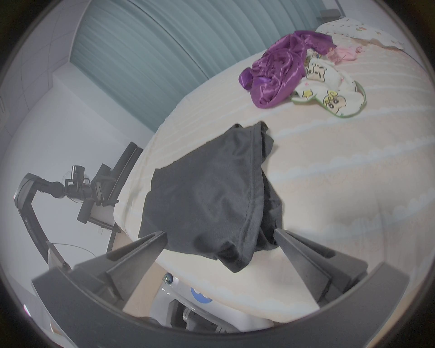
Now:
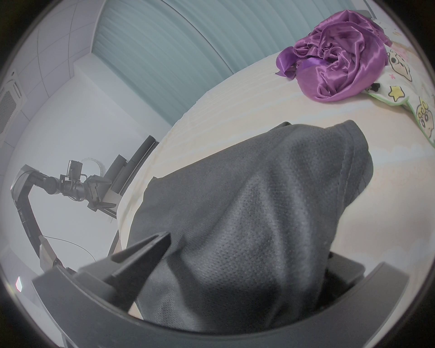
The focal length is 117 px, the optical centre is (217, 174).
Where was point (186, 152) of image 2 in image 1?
[178, 149]
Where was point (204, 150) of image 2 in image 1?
[192, 145]
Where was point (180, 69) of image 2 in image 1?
[158, 76]
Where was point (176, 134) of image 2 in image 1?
[164, 137]
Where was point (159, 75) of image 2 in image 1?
[138, 82]
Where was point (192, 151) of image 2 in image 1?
[183, 147]
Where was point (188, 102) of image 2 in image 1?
[167, 107]
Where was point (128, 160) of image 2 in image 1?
[112, 168]
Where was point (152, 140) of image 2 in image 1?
[134, 146]
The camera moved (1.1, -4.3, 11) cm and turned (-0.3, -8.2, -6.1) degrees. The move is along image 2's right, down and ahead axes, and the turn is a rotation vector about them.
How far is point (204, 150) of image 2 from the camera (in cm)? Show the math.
Same point in image 1: (192, 145)
Lens distortion: small
Corrected for the turn = (192, 145) rotated by (0.3, 8.2, 6.1) degrees = (212, 143)
Shift in x = 212 - 204 = 8 px, too small to triangulate
Depth: about 23.1 cm
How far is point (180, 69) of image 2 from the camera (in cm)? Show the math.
Same point in image 1: (158, 76)
Lens distortion: too large to triangulate
Depth: about 122.9 cm
